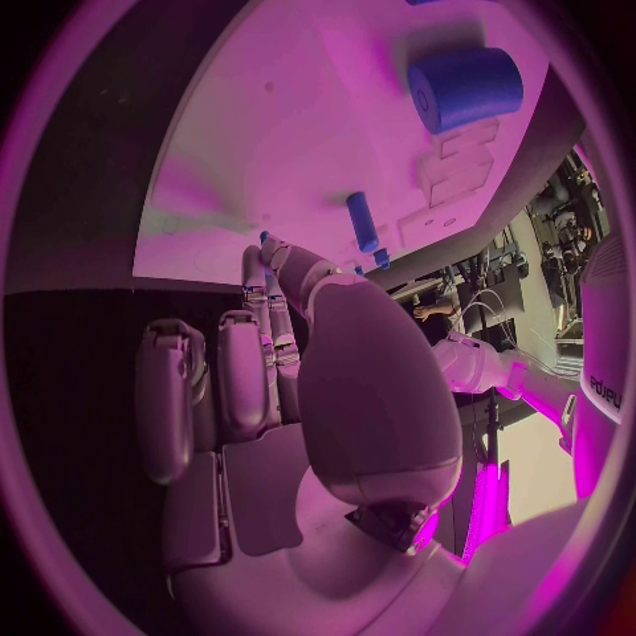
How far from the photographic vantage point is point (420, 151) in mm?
102

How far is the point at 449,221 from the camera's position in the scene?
8.25 inches

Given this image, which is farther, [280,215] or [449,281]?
[449,281]

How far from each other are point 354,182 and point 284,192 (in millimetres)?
58

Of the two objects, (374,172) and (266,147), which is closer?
(266,147)

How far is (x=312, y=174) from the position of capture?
0.113 metres

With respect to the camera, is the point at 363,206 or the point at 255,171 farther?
the point at 363,206

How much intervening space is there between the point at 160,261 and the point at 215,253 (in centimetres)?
5.9

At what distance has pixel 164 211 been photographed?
0.093 meters

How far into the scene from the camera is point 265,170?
0.100m

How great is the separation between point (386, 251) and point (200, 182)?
24.9 centimetres

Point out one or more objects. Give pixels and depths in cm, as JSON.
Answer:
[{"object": "small blue peg", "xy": [361, 220], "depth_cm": 12.4}]

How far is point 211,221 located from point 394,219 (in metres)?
0.199

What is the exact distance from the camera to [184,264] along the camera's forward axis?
6.40 inches

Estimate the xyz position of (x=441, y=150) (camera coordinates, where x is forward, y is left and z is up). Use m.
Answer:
(0.086, -0.093, 0.097)

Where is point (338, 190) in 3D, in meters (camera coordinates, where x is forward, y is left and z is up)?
(0.134, -0.021, 0.086)

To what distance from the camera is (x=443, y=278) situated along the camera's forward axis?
1.357 meters

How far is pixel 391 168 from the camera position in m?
0.119
